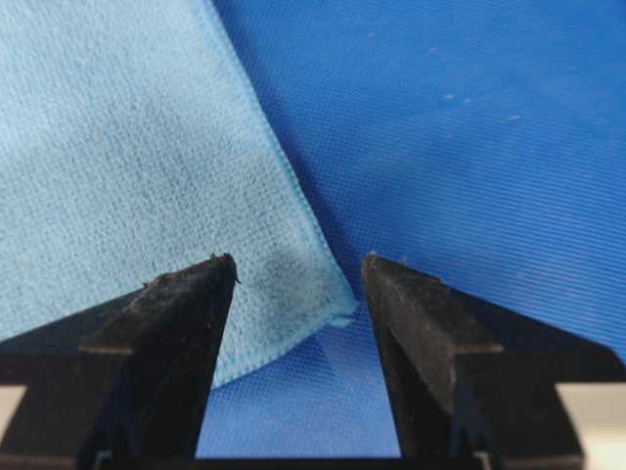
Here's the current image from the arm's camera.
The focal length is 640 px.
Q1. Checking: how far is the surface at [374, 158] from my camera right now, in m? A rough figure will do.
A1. 0.19 metres

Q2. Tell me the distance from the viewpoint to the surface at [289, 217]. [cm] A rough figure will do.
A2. 19 centimetres

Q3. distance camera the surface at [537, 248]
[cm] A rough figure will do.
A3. 19 centimetres

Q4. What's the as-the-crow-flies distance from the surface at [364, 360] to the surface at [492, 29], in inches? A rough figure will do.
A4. 4 inches

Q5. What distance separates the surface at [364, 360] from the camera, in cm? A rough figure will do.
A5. 18 centimetres

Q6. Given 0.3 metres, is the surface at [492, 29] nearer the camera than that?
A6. Yes

